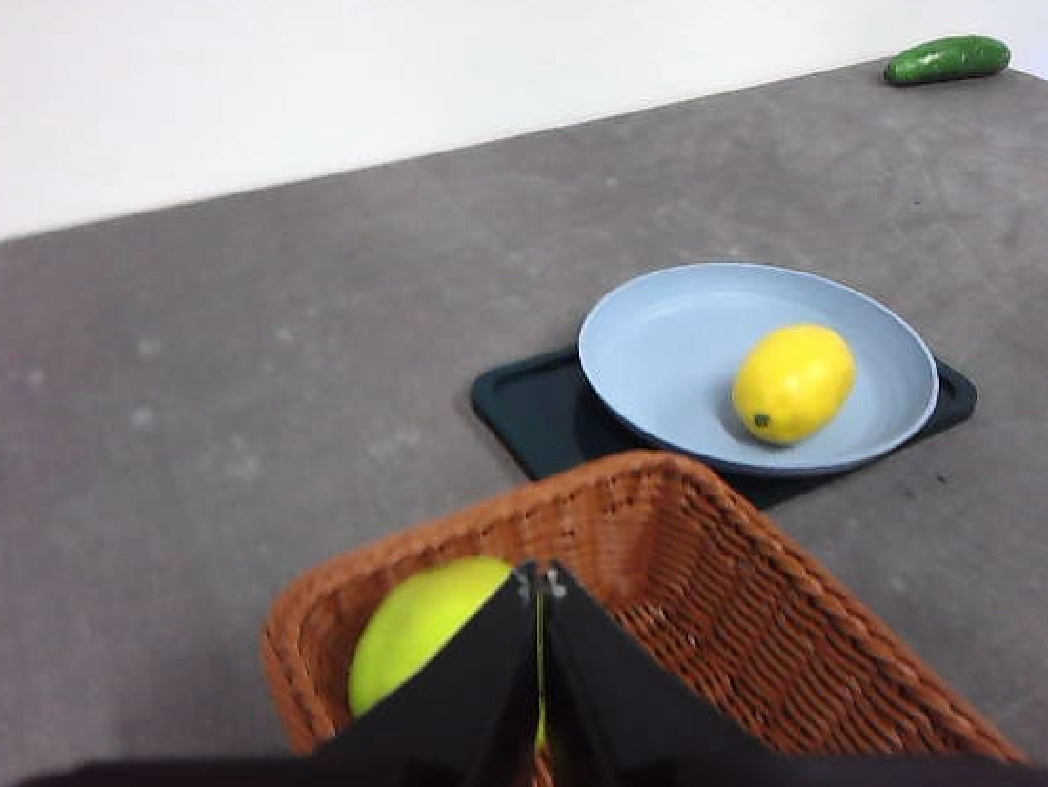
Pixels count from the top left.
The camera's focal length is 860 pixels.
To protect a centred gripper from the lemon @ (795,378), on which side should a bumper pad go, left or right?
right

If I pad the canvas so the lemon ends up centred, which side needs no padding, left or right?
left

